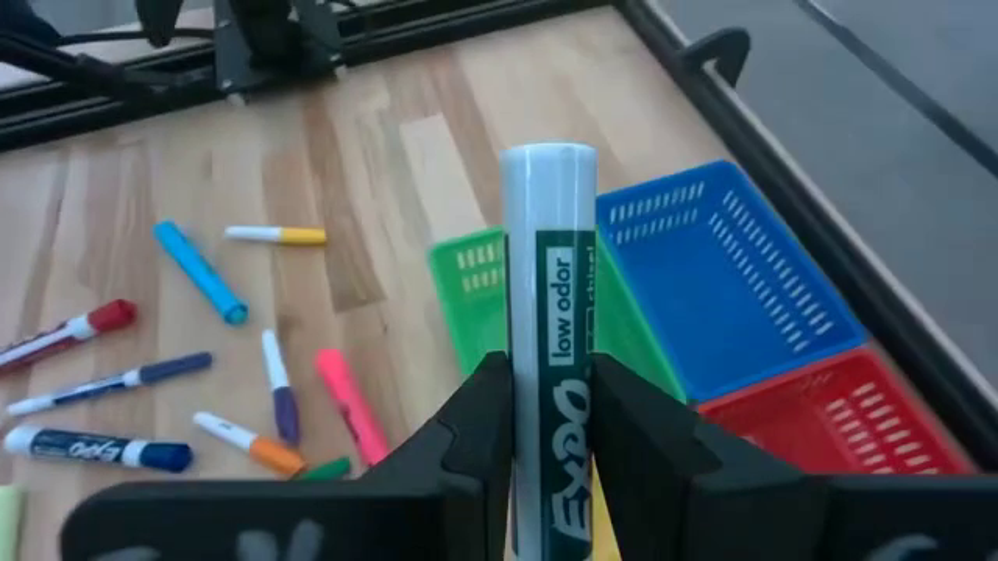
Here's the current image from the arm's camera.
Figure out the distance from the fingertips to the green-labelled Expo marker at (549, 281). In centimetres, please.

2.6 cm.

